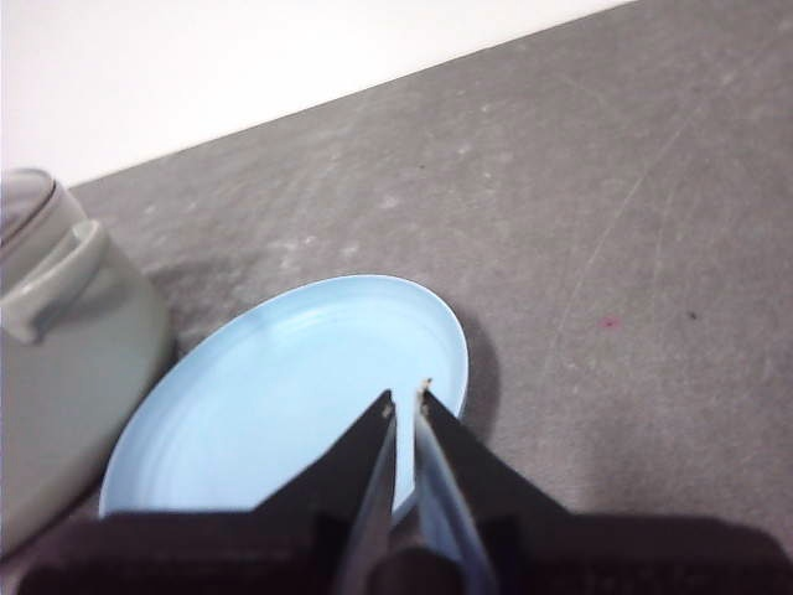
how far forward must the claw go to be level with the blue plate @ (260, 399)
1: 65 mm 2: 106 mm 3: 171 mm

3

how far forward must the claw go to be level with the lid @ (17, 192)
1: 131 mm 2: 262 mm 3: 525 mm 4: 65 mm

2

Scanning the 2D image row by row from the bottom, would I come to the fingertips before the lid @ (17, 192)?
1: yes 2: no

1

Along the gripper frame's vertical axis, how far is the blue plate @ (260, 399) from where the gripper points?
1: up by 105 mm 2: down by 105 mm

2

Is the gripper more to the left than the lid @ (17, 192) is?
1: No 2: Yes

1

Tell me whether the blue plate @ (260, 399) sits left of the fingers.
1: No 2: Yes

2

